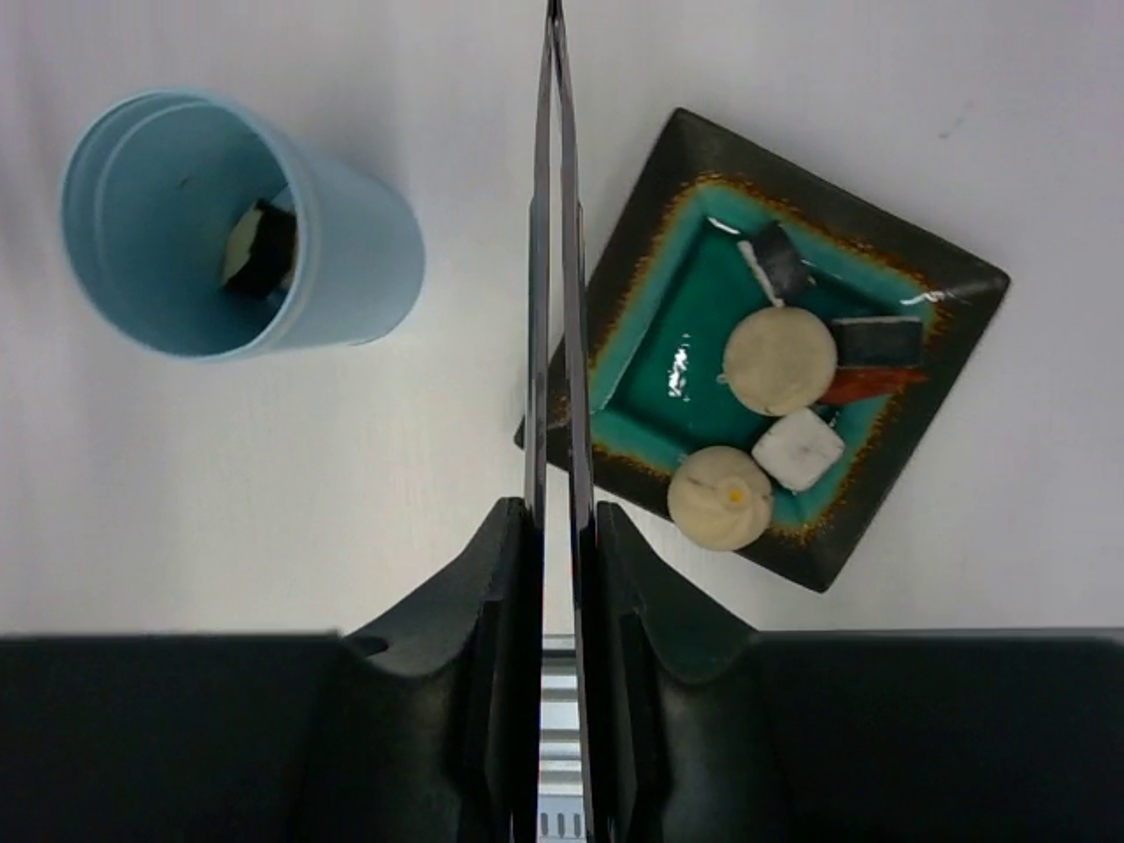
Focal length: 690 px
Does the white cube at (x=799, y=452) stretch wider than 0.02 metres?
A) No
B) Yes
B
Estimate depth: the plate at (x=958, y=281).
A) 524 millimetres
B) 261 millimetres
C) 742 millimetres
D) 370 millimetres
D
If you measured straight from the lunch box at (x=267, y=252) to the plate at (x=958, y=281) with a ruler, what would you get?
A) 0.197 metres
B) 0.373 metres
B
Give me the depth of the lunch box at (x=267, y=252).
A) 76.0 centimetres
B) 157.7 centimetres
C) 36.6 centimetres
C
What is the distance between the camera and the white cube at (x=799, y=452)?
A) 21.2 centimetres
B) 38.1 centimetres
B
